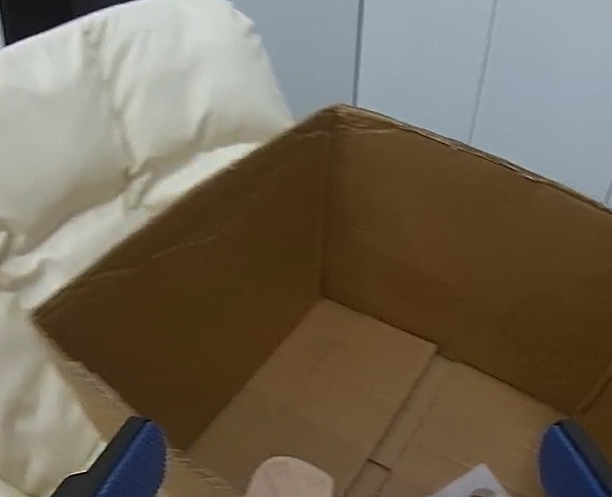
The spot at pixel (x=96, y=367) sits 25.5 centimeters from the camera.
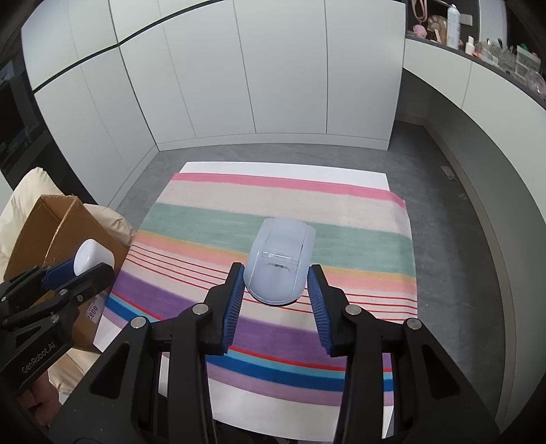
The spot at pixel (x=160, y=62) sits 94.4 centimeters from the camera.
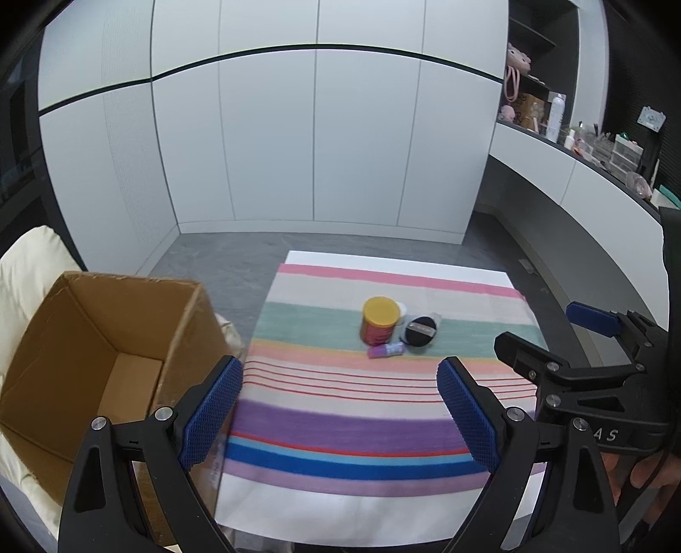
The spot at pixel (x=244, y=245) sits 136.5 centimeters from the camera.
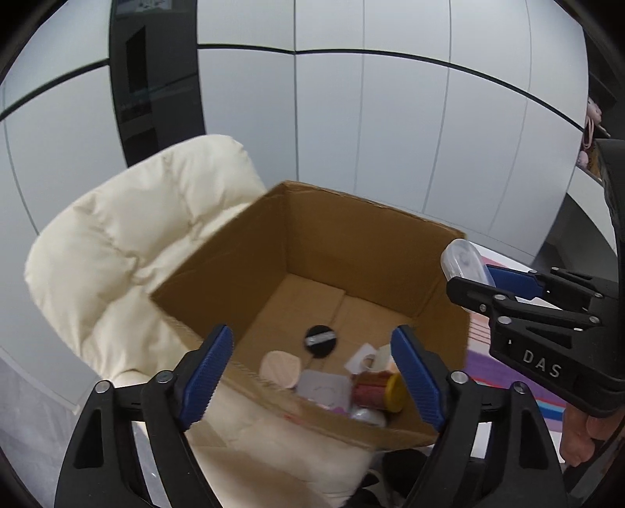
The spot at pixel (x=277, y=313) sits 44.0 centimeters from the camera.
